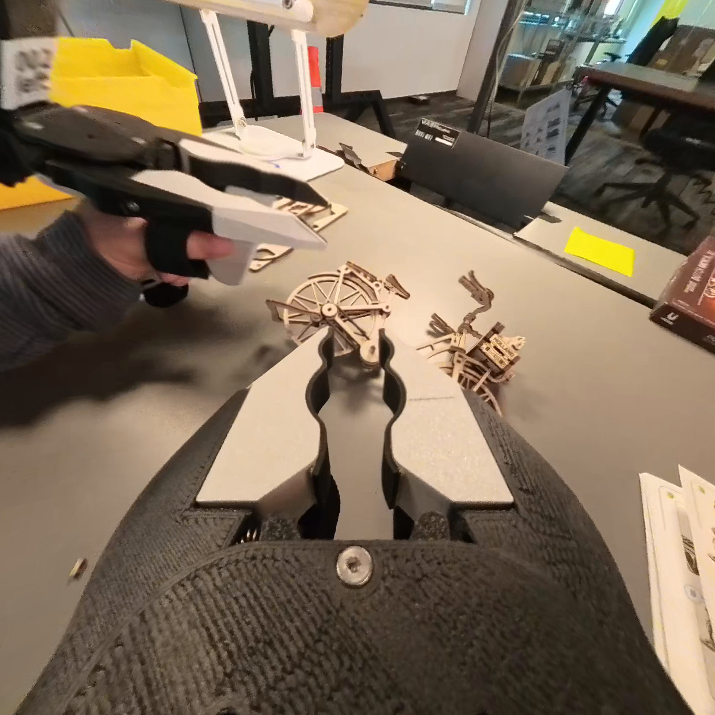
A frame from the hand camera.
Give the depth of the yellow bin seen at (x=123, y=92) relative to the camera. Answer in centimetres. The distance from the camera to the yellow bin seen at (x=123, y=92) is 30.3 centimetres.
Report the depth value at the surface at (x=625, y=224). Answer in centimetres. Looking through the camera, the surface at (x=625, y=224) is about 209.0 centimetres away.
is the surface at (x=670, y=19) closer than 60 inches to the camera no
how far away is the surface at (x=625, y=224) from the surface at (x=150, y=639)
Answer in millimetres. The real-world distance between the surface at (x=150, y=639) and the surface at (x=625, y=224) is approximately 2952 millimetres.
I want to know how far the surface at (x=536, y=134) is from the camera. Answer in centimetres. The range from the camera to the surface at (x=536, y=134) is 185.3 centimetres.
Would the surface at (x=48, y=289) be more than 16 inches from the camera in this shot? no
